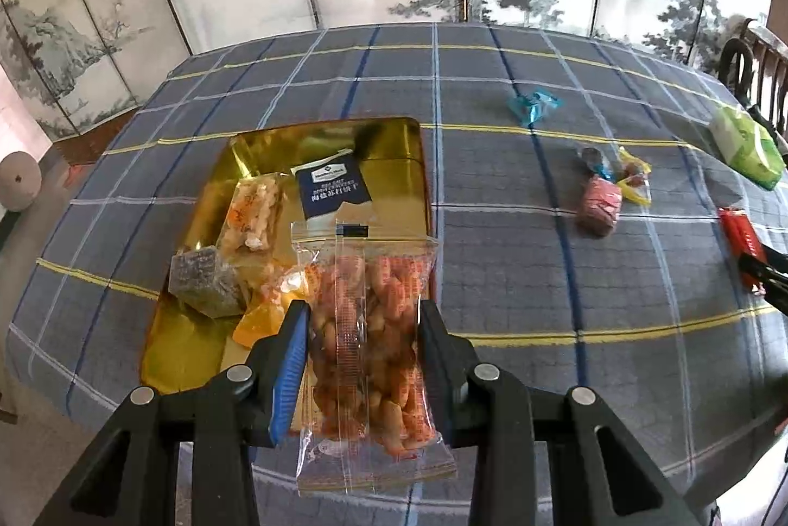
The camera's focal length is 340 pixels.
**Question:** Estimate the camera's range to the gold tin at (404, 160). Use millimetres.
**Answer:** 294 millimetres, roughly.

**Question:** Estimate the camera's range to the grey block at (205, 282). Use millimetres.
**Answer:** 185 millimetres, roughly.

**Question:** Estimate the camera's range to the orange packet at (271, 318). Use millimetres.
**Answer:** 193 millimetres, roughly.

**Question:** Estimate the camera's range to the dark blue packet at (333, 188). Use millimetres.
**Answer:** 271 millimetres, roughly.

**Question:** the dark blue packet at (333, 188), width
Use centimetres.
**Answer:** 5.4 centimetres, roughly.

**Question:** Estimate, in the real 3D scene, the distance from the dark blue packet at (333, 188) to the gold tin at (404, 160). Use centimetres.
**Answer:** The distance is about 7.1 centimetres.

